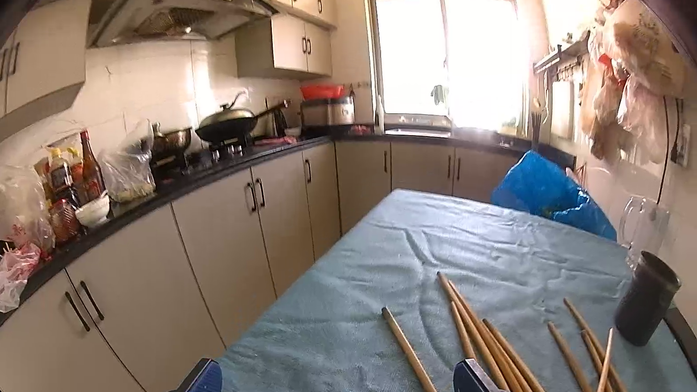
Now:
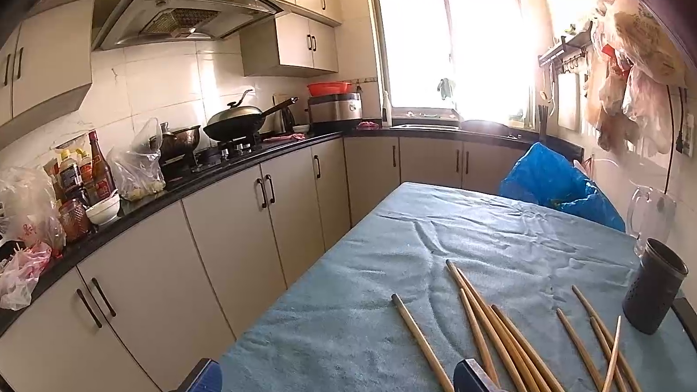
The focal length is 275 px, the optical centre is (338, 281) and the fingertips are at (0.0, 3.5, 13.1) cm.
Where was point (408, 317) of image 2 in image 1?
[398, 331]
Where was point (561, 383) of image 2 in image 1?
out of view
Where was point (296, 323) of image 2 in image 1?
[284, 337]
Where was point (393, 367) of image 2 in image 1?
[382, 383]
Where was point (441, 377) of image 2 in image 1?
out of view
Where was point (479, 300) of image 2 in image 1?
[470, 314]
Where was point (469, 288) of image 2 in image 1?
[460, 301]
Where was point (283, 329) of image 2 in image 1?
[271, 342]
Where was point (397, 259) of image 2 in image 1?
[388, 270]
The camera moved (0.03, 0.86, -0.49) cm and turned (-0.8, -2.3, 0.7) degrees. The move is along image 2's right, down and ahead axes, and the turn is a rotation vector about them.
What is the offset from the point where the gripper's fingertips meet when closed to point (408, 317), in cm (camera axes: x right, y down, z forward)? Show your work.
Same point in image 1: (398, 331)
Lens distortion: small
Without the rotation = (398, 331) rotated by (0.8, 2.3, -0.7) degrees = (410, 327)
Disparity in y = 327 - 317 = 10 px
Pixels from centre = 327 - 281 = 46 px
Depth = (focal length * move down - pixels from centre * move ahead) / disparity = (275 * 0.86 - 46 * (-0.49)) / 10 = (236.5 - (-22.54)) / 10 = 259.04 / 10 = 25.9 cm
Right of the camera ~ 6.7 cm
Down from the camera ~ 3.5 cm
From the fingertips = (right, down, depth) - fingertips = (6.7, 3.5, 25.9) - (0.0, 3.5, 13.1) = (6.7, 0.0, 12.8) cm
Between the fingers? no
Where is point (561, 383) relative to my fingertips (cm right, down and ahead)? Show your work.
Same point in image 1: out of view, so can't triangulate
Depth ~ 17.0 cm
Right of the camera ~ 19.8 cm
Down from the camera ~ 9.0 cm
From the fingertips = (right, down, depth) - fingertips = (19.8, 9.0, 17.0) - (0.0, 3.5, 13.1) = (19.8, 5.5, 3.9) cm
Between the fingers? no
